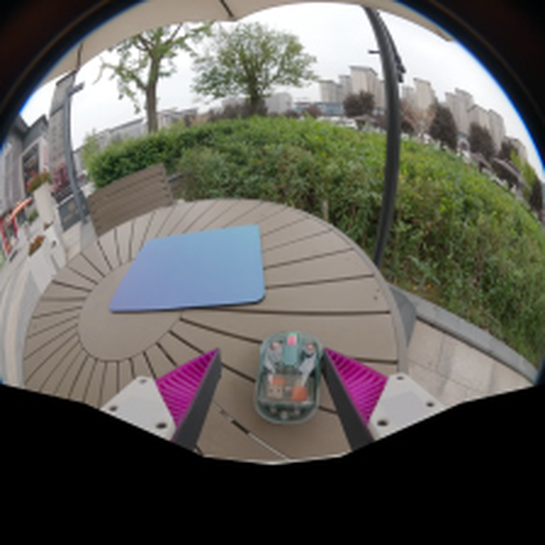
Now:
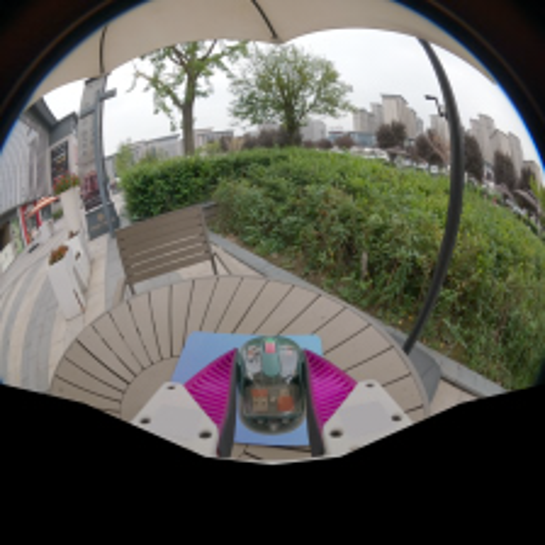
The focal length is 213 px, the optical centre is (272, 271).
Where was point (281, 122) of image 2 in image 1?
[244, 96]
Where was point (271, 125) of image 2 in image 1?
[234, 99]
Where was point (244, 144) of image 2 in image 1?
[208, 120]
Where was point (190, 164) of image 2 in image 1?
[155, 139]
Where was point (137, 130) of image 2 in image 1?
[103, 117]
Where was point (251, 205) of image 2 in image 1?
[214, 170]
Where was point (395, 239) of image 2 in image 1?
[353, 185]
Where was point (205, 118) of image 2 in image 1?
[168, 97]
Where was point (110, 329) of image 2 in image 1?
[80, 262]
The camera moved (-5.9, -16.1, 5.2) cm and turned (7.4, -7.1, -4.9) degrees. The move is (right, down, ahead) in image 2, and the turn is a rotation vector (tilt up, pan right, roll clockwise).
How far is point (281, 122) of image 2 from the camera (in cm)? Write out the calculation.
Same point in image 1: (244, 96)
Lens distortion: too large to triangulate
Depth by eye ≈ 449.3 cm
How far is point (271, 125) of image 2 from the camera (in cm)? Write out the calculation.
Same point in image 1: (234, 99)
Lens distortion: too large to triangulate
Depth by eye ≈ 456.5 cm
